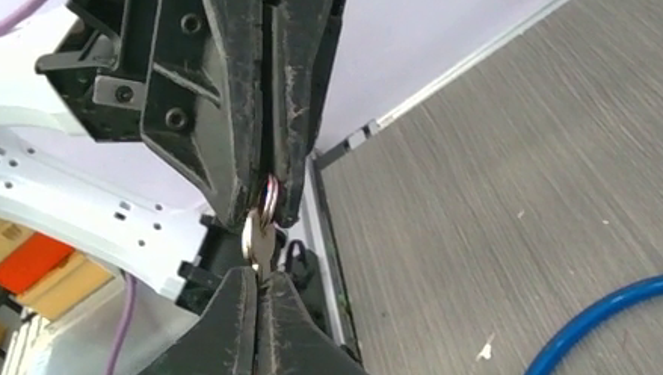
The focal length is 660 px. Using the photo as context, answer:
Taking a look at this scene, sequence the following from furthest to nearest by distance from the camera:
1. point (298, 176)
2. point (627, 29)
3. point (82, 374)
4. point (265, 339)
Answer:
point (82, 374) > point (627, 29) > point (298, 176) > point (265, 339)

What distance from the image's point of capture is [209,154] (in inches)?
7.25

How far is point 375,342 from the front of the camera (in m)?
0.55

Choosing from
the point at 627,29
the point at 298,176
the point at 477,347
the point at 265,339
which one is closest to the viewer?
the point at 265,339

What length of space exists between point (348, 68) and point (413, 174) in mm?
188

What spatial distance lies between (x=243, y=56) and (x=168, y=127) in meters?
0.05

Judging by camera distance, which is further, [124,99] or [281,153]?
[124,99]

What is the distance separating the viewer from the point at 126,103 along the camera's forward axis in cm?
21.2

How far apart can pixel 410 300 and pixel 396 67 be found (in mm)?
333

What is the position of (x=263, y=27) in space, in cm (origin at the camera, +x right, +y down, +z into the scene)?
(-1.8, -4.2, 17.2)

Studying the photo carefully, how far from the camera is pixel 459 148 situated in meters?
0.64

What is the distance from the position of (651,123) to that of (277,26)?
434mm

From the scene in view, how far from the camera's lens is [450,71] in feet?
2.42

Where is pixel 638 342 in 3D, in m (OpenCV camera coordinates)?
(0.189, 0.097, 0.422)

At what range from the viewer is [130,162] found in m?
0.80

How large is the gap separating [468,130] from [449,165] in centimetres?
4.3

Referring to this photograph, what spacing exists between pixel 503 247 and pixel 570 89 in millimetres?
166

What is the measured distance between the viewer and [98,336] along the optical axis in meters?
0.84

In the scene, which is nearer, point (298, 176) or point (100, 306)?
point (298, 176)

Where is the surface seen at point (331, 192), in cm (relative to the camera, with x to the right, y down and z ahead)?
(-0.2, 0.6, 72.5)

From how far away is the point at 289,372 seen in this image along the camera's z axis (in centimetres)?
8.3

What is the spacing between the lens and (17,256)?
0.88 metres

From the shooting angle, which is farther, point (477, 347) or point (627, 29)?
point (627, 29)
